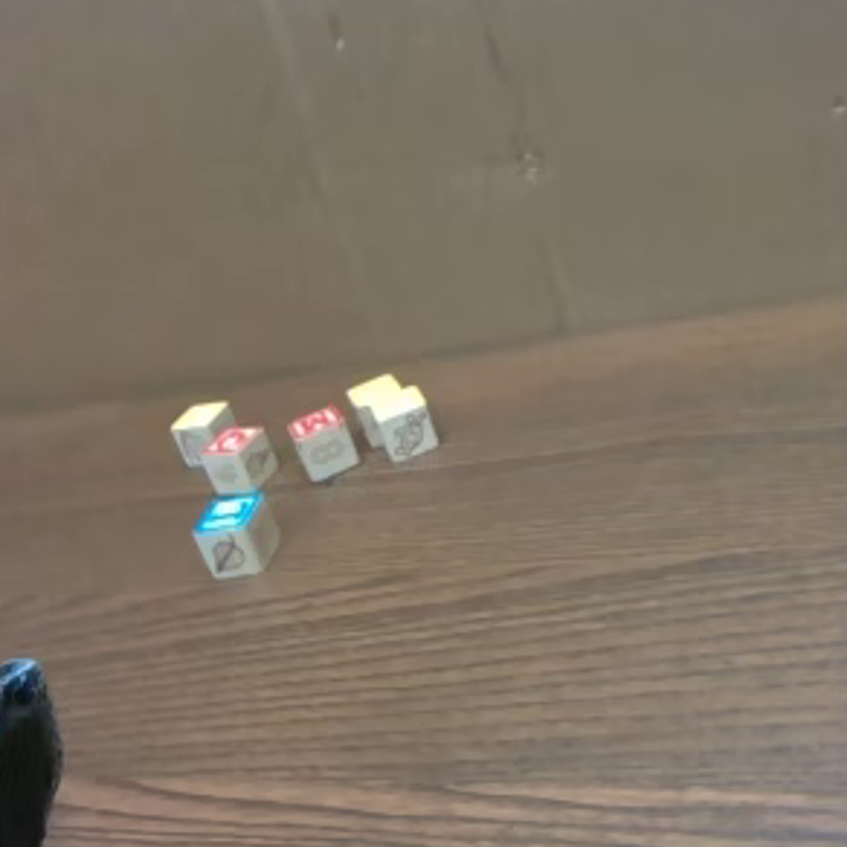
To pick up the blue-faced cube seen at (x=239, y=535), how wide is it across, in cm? 4.0 cm
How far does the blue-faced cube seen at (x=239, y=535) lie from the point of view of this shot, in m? The depth is 0.474 m.
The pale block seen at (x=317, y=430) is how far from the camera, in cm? I'd say 54.7 cm.
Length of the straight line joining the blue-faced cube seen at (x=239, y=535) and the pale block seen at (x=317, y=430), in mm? Best guess: 91 mm.
